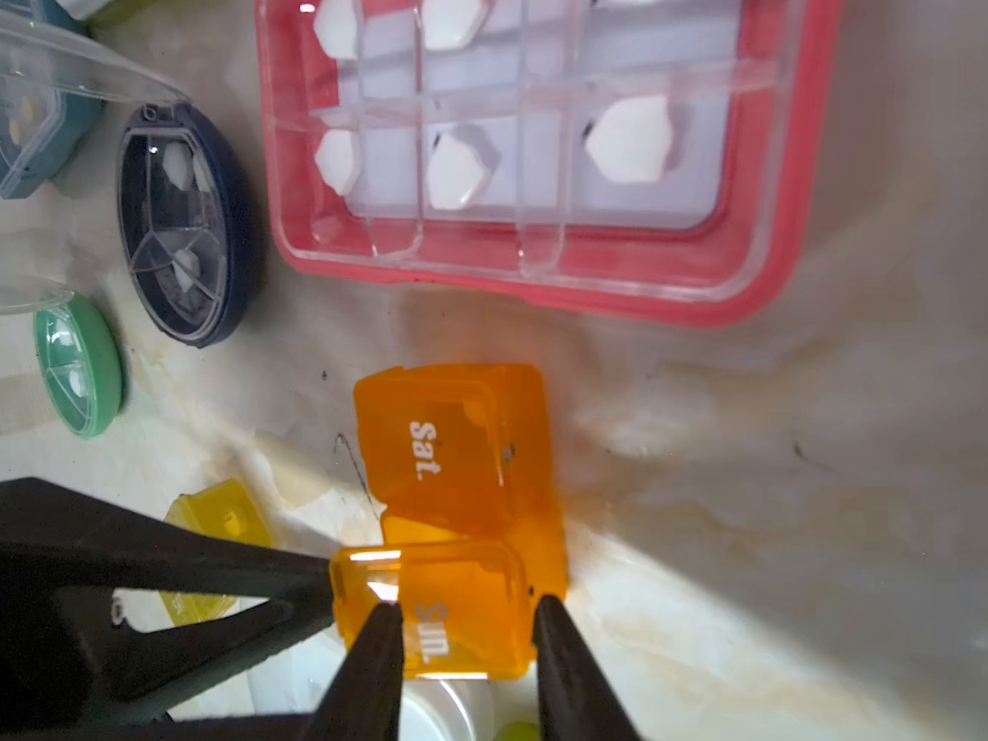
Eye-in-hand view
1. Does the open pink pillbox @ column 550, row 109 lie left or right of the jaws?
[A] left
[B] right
B
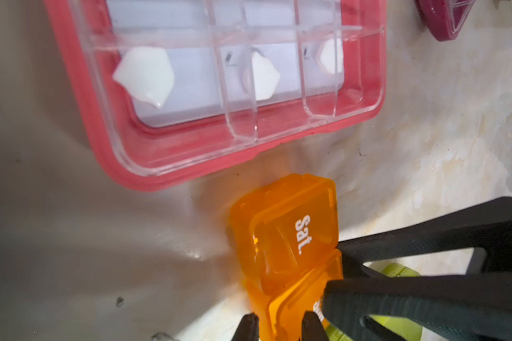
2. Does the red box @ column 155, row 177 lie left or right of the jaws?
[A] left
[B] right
A
